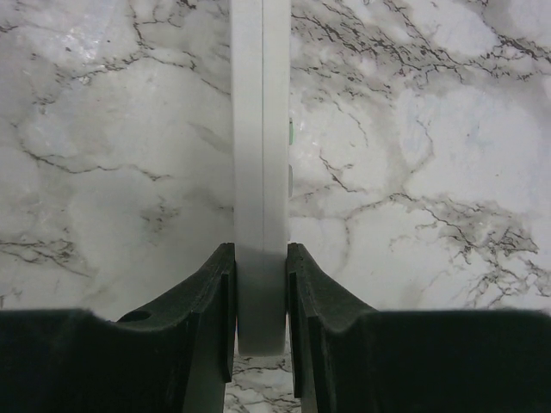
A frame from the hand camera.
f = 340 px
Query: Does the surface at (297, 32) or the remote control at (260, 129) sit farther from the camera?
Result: the surface at (297, 32)
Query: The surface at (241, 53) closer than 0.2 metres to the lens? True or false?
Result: true
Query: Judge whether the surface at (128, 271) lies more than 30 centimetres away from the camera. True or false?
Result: false
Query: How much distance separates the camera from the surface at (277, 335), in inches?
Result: 5.0 inches
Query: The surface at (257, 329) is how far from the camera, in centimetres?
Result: 12.6 centimetres
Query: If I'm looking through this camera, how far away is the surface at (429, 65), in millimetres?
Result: 178 millimetres
